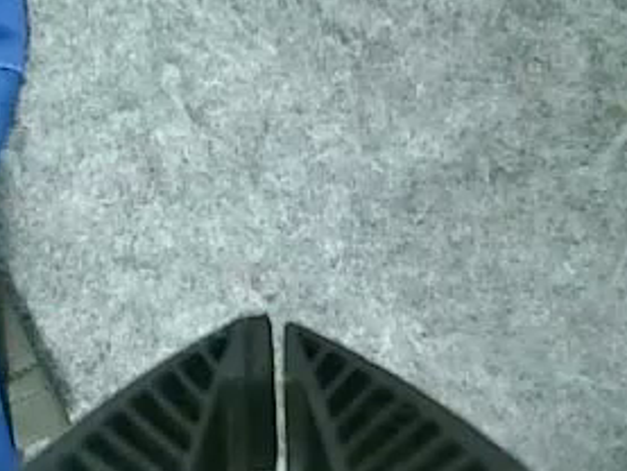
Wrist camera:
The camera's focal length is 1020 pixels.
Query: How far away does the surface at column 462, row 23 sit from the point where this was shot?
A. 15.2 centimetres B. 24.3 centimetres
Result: B. 24.3 centimetres
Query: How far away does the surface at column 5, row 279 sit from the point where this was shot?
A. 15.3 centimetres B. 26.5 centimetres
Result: B. 26.5 centimetres
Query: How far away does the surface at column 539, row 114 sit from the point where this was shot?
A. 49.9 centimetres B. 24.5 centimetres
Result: B. 24.5 centimetres
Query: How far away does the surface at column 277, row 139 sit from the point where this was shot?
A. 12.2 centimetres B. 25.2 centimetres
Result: B. 25.2 centimetres
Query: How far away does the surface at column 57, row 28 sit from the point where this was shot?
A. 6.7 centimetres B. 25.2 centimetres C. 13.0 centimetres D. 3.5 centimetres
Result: B. 25.2 centimetres
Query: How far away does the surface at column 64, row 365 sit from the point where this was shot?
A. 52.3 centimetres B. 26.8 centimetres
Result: B. 26.8 centimetres
